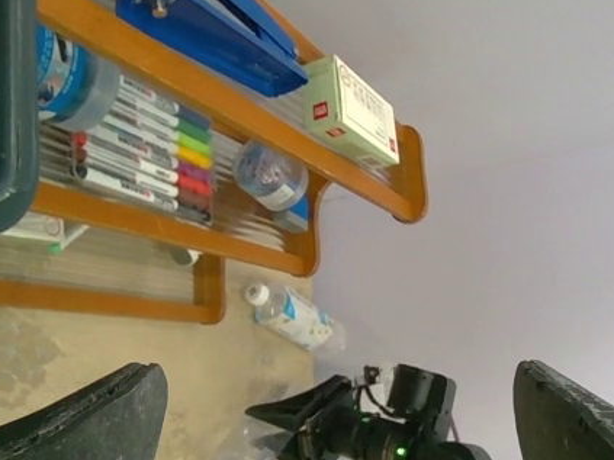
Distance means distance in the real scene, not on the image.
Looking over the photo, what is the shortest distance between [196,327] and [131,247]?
0.450ft

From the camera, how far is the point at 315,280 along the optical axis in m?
1.10

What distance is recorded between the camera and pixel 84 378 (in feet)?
2.06

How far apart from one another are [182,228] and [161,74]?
21.5 centimetres

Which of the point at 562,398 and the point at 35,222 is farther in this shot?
the point at 35,222

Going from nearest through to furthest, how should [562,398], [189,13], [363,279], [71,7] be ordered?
[562,398] < [71,7] < [189,13] < [363,279]

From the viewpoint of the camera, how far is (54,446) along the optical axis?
0.10m

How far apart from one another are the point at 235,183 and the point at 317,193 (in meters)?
0.12

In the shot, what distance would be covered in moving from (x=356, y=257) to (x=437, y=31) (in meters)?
0.52

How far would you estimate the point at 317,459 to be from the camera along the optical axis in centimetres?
70.7

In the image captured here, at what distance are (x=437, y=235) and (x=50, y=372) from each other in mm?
617

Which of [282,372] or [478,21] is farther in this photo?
[282,372]

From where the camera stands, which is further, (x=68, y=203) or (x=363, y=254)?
(x=363, y=254)

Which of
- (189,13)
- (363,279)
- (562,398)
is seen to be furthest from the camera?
(363,279)

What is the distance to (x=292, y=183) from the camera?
0.63 meters

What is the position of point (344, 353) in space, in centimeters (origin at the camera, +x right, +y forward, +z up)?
(6.4, 103.4, -20.6)

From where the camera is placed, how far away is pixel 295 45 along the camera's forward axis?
18.76 inches

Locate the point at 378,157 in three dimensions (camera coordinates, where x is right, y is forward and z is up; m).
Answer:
(0.062, 0.539, 0.062)

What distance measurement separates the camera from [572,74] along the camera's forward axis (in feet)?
2.29

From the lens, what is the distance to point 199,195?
559mm

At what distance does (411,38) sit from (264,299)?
399mm

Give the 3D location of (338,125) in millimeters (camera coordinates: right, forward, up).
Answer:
(25, 474, 78)

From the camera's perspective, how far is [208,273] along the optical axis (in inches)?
30.81
